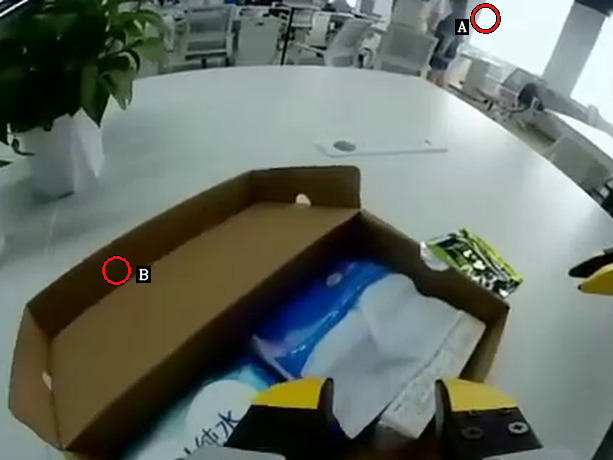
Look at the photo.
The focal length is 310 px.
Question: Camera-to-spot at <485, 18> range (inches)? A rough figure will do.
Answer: about 157 inches

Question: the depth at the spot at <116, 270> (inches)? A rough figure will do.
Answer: about 10 inches

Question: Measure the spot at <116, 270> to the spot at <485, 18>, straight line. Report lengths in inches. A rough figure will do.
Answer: about 252 inches

